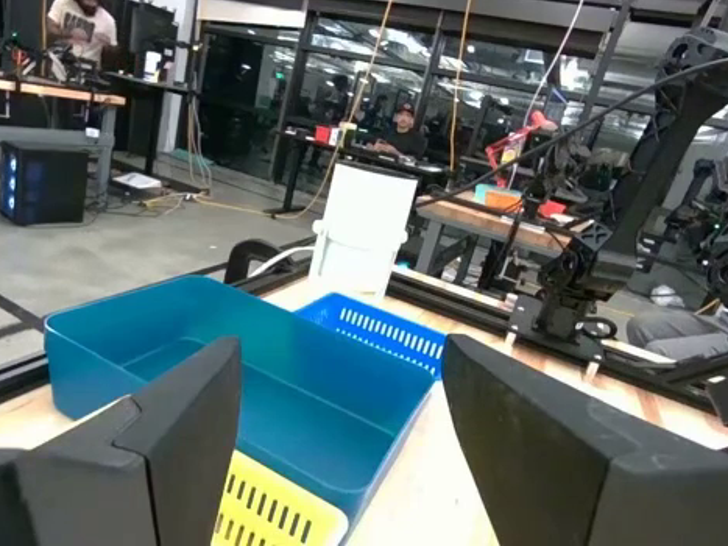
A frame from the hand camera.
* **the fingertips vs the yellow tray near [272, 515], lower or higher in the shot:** Higher.
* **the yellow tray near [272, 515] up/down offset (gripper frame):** Down: 0.161 m.
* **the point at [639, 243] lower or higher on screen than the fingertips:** Higher.
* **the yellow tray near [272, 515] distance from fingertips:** 0.199 m.
